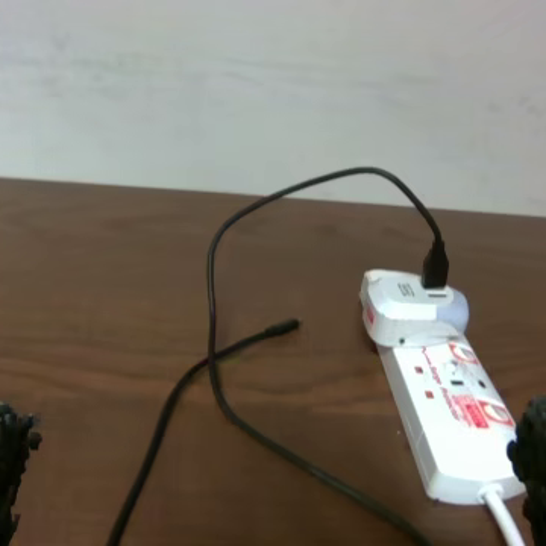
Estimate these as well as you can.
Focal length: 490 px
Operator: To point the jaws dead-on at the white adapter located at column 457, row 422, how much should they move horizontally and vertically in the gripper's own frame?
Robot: The gripper should go 4.5 in to the right and 5.1 in down.
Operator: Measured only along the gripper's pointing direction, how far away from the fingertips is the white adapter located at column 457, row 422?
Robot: 6.1 in forward.
